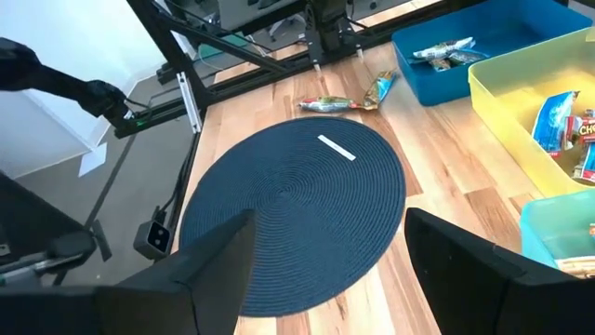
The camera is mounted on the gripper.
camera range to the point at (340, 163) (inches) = 19.4
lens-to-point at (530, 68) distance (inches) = 17.9
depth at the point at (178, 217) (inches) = 21.0
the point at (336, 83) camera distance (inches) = 26.1
